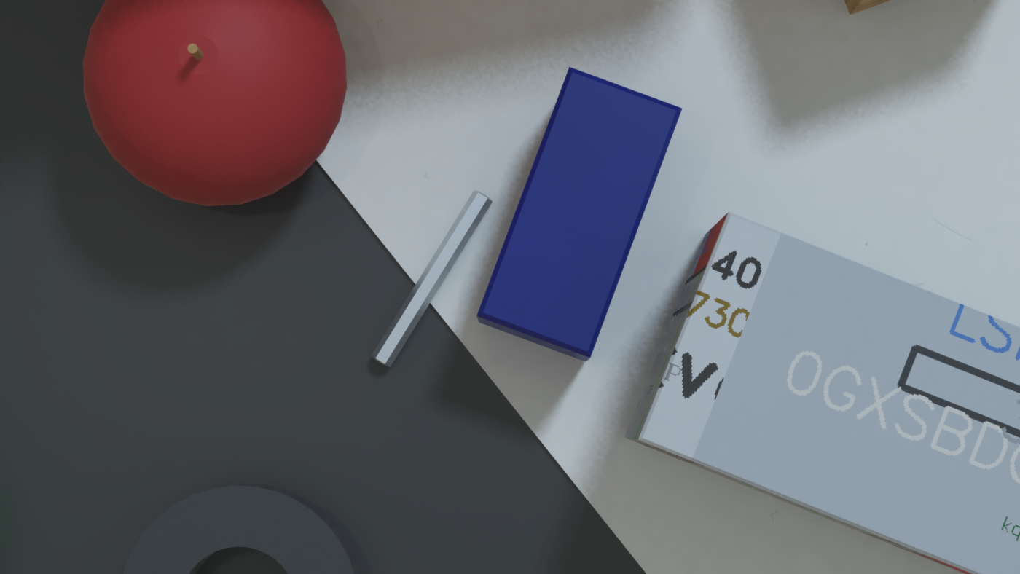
the surface at 572,522 depth value (inches): 24
the block seen at 578,214 depth value (inches): 23
the surface at 833,54 depth value (inches): 24
the surface at 862,122 depth value (inches): 24
